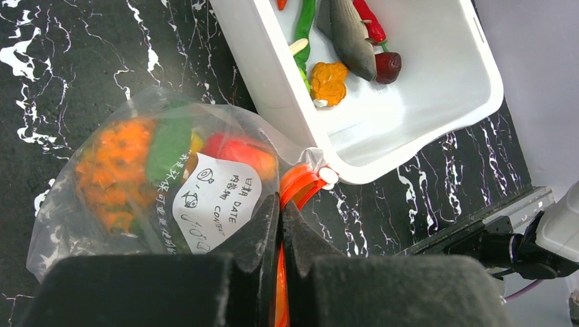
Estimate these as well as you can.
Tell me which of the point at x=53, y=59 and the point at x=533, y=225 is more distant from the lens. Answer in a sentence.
The point at x=533, y=225 is the more distant one.

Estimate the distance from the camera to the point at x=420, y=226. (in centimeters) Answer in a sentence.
I'd estimate 49.2 centimeters.

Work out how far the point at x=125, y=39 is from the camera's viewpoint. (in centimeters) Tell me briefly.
33.7 centimeters from the camera.

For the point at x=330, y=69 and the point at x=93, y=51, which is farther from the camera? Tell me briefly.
Looks like the point at x=330, y=69.

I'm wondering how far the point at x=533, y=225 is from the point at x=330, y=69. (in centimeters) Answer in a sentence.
The distance is about 39.2 centimeters.

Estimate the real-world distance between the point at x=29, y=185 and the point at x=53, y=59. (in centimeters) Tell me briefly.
Close to 13.2 centimeters.

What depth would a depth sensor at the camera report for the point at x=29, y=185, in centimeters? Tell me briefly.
Somewhere near 28.0 centimeters.

